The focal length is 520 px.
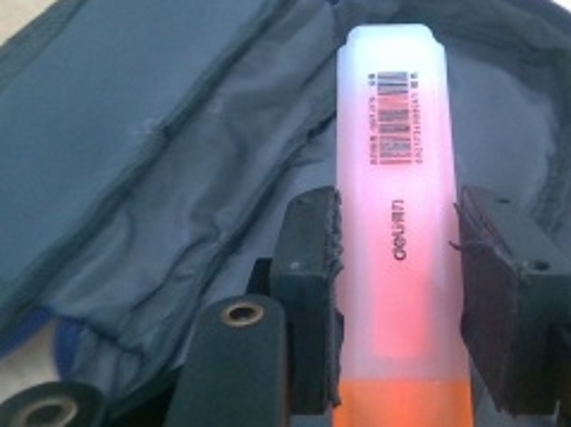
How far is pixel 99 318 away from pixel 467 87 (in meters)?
0.162

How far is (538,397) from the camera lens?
7.2 centimetres

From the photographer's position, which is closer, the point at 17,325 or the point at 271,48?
the point at 17,325

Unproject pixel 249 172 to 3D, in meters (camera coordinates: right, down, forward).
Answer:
(-0.013, -0.015, 0.199)

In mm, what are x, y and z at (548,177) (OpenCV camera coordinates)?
(98, -13, 182)

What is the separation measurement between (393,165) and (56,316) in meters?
0.115

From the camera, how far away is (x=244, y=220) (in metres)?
0.188

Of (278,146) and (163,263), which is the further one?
(278,146)

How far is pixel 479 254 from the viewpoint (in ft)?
0.270

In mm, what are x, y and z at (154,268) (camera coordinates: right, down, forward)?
(-42, 18, 178)

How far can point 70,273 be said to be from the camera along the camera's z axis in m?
0.165

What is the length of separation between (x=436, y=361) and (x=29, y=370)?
14.4 centimetres

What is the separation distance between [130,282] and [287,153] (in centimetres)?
7.3

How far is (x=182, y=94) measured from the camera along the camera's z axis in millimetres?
184

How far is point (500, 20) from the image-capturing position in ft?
0.663

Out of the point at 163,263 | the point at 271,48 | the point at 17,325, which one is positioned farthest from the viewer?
the point at 271,48

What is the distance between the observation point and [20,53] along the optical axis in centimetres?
22.0

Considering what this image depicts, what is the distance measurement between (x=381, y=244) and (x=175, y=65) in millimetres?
127

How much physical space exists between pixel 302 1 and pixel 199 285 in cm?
11.6

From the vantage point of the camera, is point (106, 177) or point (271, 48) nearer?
point (106, 177)

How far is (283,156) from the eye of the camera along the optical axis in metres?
0.202

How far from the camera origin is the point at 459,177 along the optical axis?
193 millimetres

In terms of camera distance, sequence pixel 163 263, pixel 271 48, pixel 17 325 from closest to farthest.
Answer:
1. pixel 17 325
2. pixel 163 263
3. pixel 271 48
